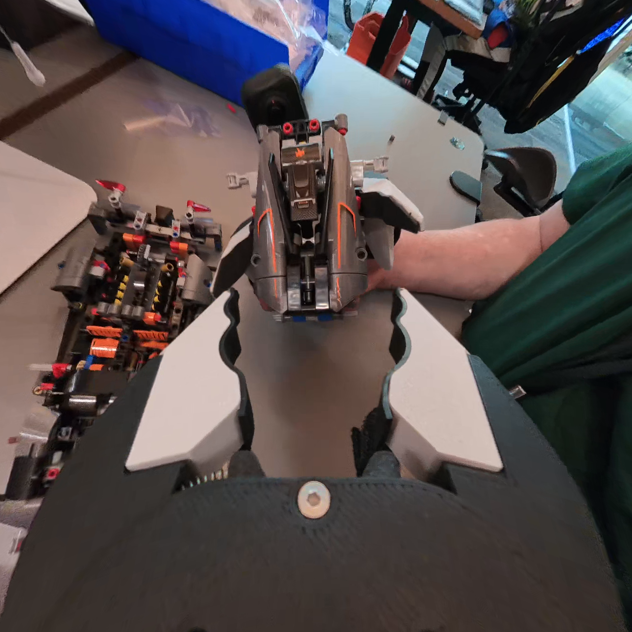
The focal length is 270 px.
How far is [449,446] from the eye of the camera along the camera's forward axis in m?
0.062

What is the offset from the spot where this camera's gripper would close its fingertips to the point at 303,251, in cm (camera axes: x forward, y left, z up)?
(0.6, 0.8, 2.3)

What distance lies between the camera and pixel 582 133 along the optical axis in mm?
2825

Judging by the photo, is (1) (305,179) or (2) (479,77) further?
(2) (479,77)

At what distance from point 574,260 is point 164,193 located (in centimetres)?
44.4

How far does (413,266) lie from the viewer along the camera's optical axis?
0.331 metres

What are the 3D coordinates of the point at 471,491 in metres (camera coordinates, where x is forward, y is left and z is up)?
(0.054, -0.032, -0.036)

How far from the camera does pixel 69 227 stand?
266 mm

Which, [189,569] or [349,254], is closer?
[189,569]

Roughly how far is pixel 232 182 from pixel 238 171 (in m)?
0.227

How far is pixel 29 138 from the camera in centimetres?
29.3

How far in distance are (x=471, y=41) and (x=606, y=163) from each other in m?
1.724

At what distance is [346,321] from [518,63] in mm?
1861

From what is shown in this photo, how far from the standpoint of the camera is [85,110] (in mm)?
327

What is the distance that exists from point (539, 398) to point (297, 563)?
0.278m

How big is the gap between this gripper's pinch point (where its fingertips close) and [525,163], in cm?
45.9

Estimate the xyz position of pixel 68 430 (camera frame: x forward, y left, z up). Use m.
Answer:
(0.180, 0.168, -0.078)

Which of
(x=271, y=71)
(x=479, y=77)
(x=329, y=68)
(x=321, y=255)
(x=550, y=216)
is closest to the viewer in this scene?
(x=321, y=255)

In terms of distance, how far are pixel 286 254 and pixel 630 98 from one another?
5.534m

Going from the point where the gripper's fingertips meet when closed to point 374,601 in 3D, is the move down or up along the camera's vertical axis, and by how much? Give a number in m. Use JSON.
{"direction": "down", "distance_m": 0.057}

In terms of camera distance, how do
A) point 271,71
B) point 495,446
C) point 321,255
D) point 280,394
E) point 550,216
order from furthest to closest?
point 550,216 > point 280,394 > point 271,71 > point 321,255 > point 495,446

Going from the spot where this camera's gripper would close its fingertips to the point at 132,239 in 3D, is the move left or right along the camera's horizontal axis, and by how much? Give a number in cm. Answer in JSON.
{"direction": "left", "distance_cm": 17.9}

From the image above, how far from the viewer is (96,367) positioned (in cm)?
21.0

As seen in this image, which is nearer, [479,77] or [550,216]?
[550,216]

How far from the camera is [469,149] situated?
1.832 feet

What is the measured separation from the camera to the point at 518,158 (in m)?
0.411

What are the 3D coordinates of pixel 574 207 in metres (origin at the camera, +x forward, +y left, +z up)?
(0.307, -0.300, 0.126)
